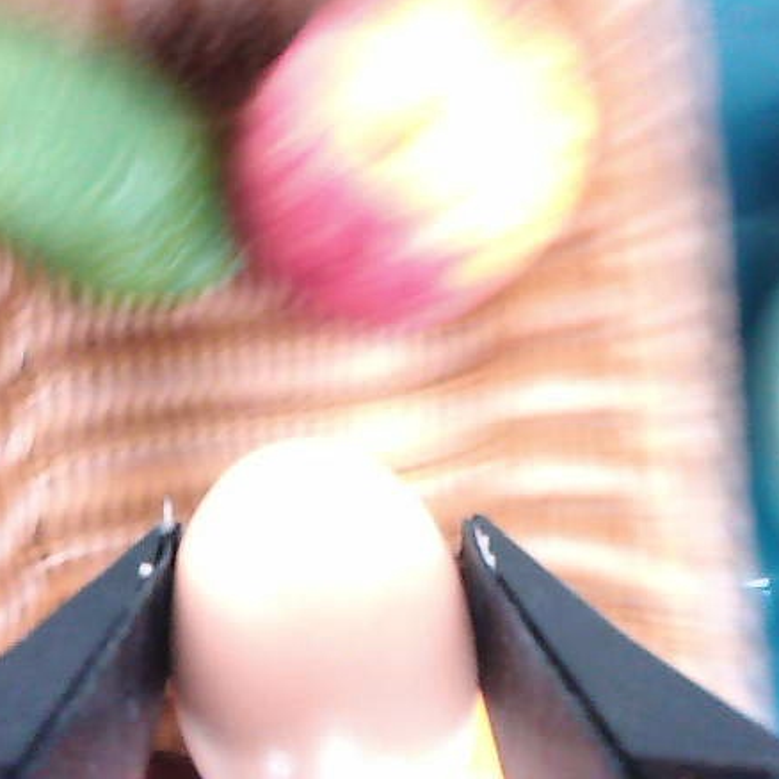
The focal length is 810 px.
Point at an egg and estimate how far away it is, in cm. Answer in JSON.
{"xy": [324, 650], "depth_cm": 10.3}
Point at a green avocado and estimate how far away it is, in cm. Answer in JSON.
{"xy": [63, 148], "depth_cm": 17.0}
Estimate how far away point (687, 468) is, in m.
0.187
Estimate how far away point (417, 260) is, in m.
0.166
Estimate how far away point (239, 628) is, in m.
0.106
